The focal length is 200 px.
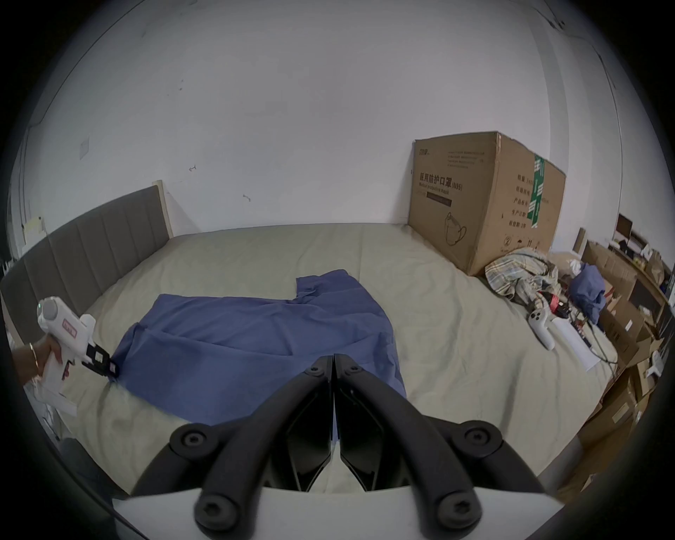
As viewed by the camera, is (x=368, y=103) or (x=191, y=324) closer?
(x=191, y=324)

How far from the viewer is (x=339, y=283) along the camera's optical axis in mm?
522

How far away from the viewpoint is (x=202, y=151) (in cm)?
81.1

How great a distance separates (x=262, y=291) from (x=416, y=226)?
0.85 meters

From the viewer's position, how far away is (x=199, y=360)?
0.30 meters

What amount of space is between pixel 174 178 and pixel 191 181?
0.440 ft

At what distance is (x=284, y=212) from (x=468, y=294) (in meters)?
0.95

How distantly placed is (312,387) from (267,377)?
0.28m

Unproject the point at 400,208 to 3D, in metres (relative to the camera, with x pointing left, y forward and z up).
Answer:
(-0.364, 1.086, 0.361)

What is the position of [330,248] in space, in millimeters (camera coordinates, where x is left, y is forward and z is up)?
(27, 765, 87)

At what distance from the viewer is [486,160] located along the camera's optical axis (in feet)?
1.47

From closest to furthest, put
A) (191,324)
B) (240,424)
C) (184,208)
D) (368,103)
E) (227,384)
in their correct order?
(240,424), (227,384), (191,324), (368,103), (184,208)

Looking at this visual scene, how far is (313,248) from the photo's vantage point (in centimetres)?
76.3

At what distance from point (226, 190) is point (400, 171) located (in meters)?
0.97

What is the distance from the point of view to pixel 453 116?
799 millimetres

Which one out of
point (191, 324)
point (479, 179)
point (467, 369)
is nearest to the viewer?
point (467, 369)

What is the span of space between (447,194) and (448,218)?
0.10m

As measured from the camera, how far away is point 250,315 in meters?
0.42

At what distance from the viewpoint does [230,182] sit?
0.93 metres

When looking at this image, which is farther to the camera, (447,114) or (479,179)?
(447,114)

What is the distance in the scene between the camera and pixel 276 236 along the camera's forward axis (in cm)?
88.5

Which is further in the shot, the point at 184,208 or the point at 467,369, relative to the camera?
the point at 184,208

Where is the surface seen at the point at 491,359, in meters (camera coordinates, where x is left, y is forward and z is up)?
(-0.315, 0.303, -0.181)
